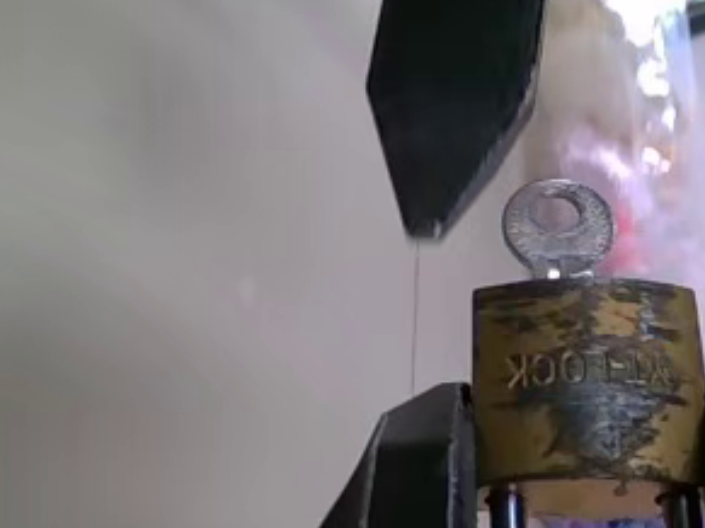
the depth at the spot at pixel (427, 93)? No need to be exact.
Answer: 16 centimetres
What is the distance between the camera and the spot at pixel (393, 18)? No need to be exact.
Answer: 16 centimetres
How far into the scene is the spot at pixel (674, 216), counting from the camera? No need to be exact.
Answer: 51 centimetres
